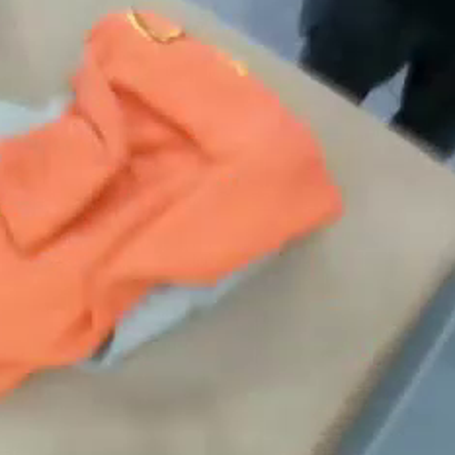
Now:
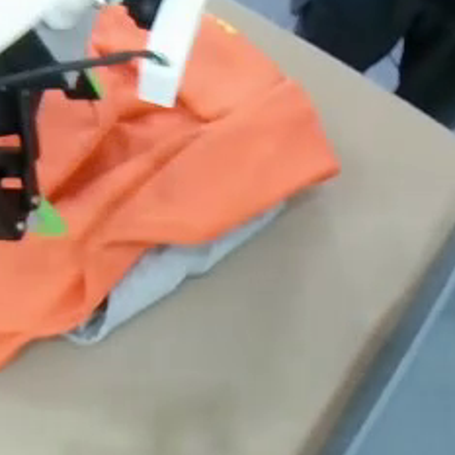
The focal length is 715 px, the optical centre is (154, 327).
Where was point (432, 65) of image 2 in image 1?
[435, 91]
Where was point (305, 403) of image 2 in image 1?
[301, 435]
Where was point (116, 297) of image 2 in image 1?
[122, 331]
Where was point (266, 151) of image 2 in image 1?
[273, 193]
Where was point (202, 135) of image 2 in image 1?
[210, 175]
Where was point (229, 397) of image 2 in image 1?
[228, 427]
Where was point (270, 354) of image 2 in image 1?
[269, 387]
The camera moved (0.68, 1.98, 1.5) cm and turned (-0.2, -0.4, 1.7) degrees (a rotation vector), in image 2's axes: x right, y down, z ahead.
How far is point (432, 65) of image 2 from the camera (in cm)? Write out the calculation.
Match in image 1: (435, 91)
Lens distortion: too large to triangulate
Estimated depth ≈ 81.0 cm
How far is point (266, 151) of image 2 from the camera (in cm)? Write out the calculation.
Match in image 1: (273, 193)
Lens distortion: too large to triangulate
Estimated depth ≈ 43.2 cm
